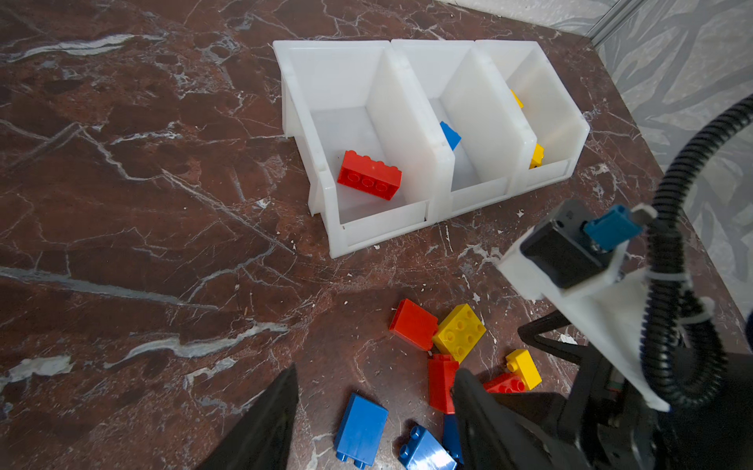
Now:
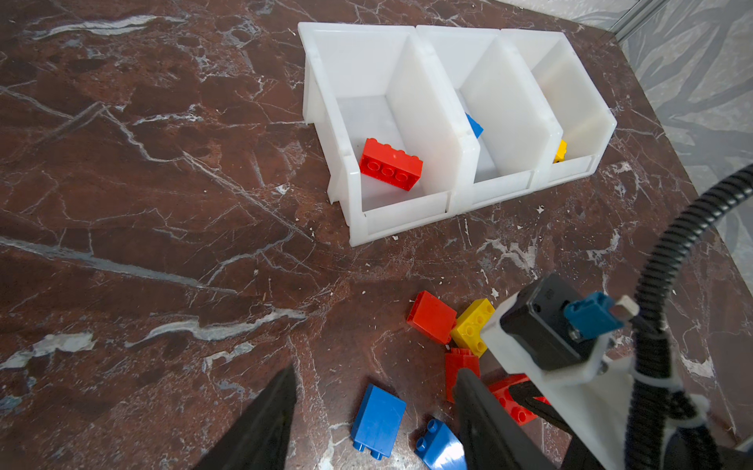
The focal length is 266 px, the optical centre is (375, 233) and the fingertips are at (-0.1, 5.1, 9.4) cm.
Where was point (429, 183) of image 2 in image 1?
[409, 192]
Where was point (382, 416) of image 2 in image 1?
[364, 425]
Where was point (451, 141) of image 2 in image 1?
[427, 152]
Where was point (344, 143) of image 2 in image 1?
[319, 158]
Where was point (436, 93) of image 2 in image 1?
[411, 106]
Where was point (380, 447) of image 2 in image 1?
[363, 456]
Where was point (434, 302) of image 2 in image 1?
[415, 310]
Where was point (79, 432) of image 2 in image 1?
[57, 457]
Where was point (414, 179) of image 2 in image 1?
[393, 189]
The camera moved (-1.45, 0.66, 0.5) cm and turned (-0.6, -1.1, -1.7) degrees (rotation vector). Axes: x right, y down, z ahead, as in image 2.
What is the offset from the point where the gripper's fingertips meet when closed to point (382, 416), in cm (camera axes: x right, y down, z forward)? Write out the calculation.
Match in image 1: (364, 425)
Lens distortion: small
Corrected for the turn = (364, 425) rotated by (0.6, 1.1, 1.7) degrees = (364, 420)
Parallax in x = 364 - 382 = -18 px
Pixels from centre = 364 - 375 = -11 px
Depth = (focal length × move right - pixels from centre × move ahead) / parallax = (266 × (-1.45) - (-11) × 0.5) / (-18) = (-385.7 - (-5.5)) / (-18) = -380.2 / (-18) = 21.1 cm
Right of the camera ≈ 0.6 cm
Down from the camera ≈ 13.6 cm
Offset = (right, down, depth) - fingertips = (0.6, 13.6, 21.1) - (-0.1, 5.1, 9.4) = (0.7, 8.5, 11.7) cm
Would closing now pinch that exact spot? no
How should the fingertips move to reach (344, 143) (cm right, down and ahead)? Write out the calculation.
Match in image 1: (319, 158)
Lens distortion: small
Corrected for the turn = (319, 158) rotated by (0.6, 1.1, 1.7) degrees = (326, 154)
Parallax in x = 326 - 344 = -18 px
Pixels from centre = 326 - 375 = -49 px
Depth = (focal length × move right - pixels from centre × move ahead) / parallax = (266 × (-1.45) - (-49) × 0.5) / (-18) = (-385.7 - (-24.5)) / (-18) = -361.2 / (-18) = 20.1 cm
Right of the camera ≈ -2.4 cm
Down from the camera ≈ -6.4 cm
Offset = (right, down, depth) - fingertips = (-2.4, -6.4, 20.1) - (-0.1, 5.1, 9.4) = (-2.3, -11.5, 10.7) cm
Would closing now pinch that exact spot? no
